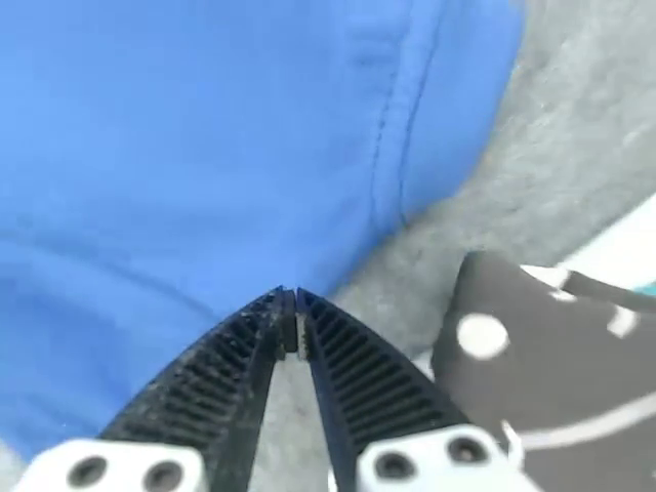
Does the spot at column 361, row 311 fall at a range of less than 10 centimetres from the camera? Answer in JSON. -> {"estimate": false}
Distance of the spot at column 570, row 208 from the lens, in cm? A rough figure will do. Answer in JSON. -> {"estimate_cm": 15}
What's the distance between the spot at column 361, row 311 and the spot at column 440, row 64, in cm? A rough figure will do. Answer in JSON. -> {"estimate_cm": 8}
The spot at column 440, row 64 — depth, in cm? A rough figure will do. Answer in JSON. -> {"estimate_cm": 13}
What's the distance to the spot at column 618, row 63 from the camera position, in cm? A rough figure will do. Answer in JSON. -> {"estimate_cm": 14}
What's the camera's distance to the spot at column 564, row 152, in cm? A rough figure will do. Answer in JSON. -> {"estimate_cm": 15}
